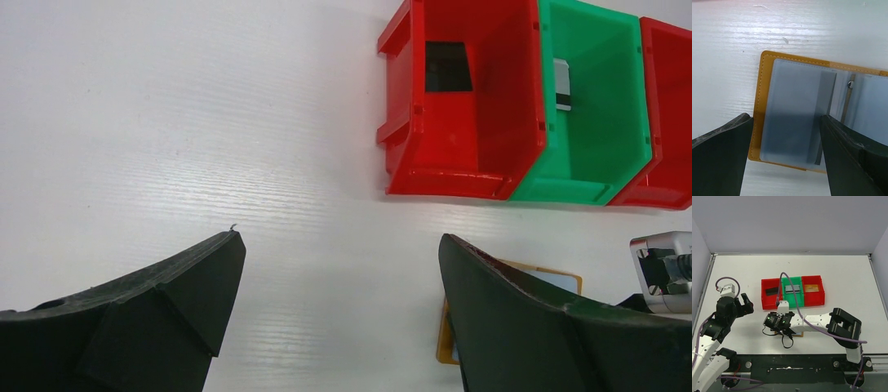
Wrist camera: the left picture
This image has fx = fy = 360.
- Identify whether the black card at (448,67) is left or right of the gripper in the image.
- right
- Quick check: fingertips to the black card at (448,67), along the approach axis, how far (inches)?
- 9.7 inches
